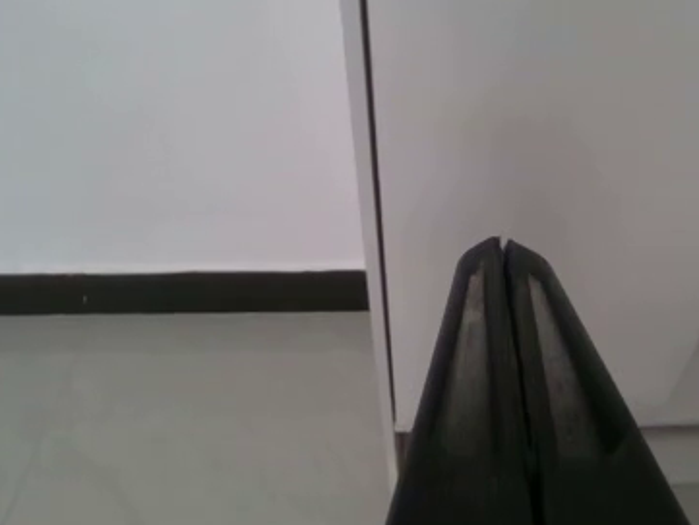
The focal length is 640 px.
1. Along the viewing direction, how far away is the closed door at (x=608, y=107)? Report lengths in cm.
Looks like 26.2 centimeters.
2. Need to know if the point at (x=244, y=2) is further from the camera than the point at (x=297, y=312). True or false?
False.
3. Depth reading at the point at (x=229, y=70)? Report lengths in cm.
I'd say 50.7 centimeters.
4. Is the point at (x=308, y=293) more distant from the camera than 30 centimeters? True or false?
True.
